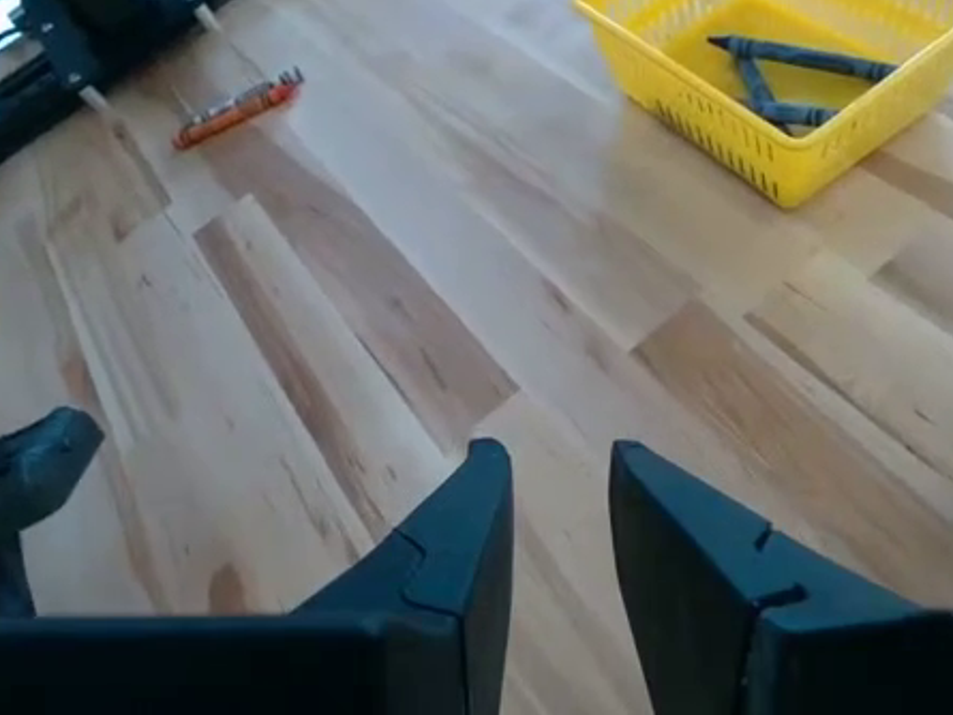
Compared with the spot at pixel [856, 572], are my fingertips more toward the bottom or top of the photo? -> top
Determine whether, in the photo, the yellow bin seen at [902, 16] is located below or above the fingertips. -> above
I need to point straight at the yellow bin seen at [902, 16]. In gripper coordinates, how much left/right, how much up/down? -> right 6.5 inches and up 3.4 inches
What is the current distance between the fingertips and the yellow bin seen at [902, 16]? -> 12.1 inches
